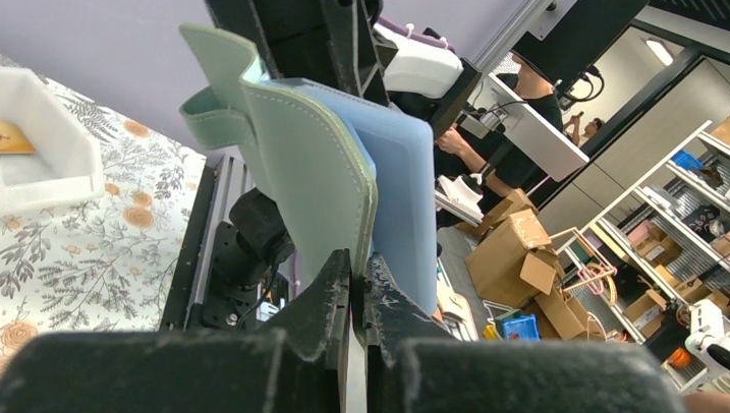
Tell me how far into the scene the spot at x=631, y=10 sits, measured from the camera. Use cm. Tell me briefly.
From the viewpoint of this photo, the spot at x=631, y=10 is 82.9 cm away.

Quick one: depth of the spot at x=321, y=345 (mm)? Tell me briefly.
From the lens, the spot at x=321, y=345 is about 71 mm away.

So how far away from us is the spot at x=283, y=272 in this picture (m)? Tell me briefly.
The range from the camera to the spot at x=283, y=272 is 0.692 m.

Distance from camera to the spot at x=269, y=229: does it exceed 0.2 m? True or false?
true

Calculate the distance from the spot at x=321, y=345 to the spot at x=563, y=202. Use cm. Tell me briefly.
Measured point to point, the spot at x=321, y=345 and the spot at x=563, y=202 are 509.2 cm apart.

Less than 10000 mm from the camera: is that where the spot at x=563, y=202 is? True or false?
true

